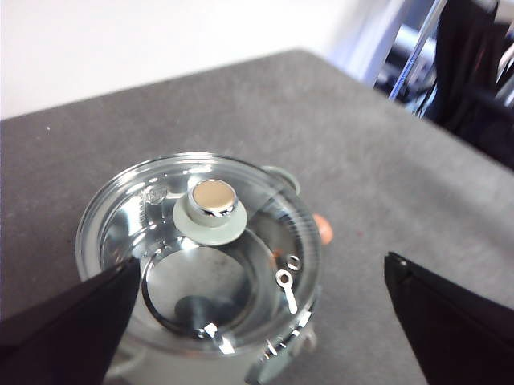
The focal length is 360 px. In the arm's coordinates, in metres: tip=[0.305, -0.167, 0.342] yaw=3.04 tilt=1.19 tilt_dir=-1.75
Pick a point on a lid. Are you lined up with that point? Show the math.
Lid: pixel (200, 241)
Going straight down, the gripper lands: below the picture
Error right in the picture ≈ -0.030 m
Error up in the picture ≈ 0.134 m
Picture right, in the arm's axes = (cos(yaw), sin(yaw)) = (cos(3.04), sin(3.04)) = (-0.995, 0.101)
Picture up, in the arm's axes = (-sin(yaw), cos(yaw)) = (-0.101, -0.995)
Move = error right × picture right + error up × picture up = -0.030 × (-0.995, 0.101) + 0.134 × (-0.101, -0.995) = (0.016, -0.136) m
Goal = tip + move = (0.305, -0.167) + (0.016, -0.136) = (0.321, -0.303) m
Length of the move = √(0.016² + (-0.136)²) = 0.137 m
Lined up (within 0.02 m)? 0.137 ≥ 0.02, so no
